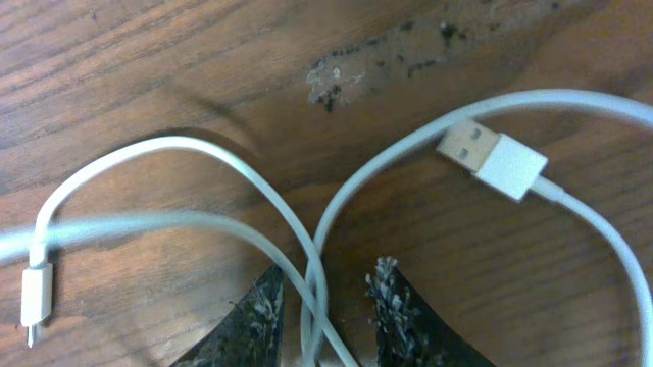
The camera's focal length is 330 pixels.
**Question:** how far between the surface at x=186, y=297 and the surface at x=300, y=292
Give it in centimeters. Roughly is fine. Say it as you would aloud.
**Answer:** four centimetres

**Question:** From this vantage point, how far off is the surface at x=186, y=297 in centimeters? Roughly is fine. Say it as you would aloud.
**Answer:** eleven centimetres

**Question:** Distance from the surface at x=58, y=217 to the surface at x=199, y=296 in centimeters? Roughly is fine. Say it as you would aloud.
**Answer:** six centimetres

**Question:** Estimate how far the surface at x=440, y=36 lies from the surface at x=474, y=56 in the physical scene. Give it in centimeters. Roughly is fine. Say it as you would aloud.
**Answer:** one centimetre

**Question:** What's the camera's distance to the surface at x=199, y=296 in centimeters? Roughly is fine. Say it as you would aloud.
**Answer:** eleven centimetres

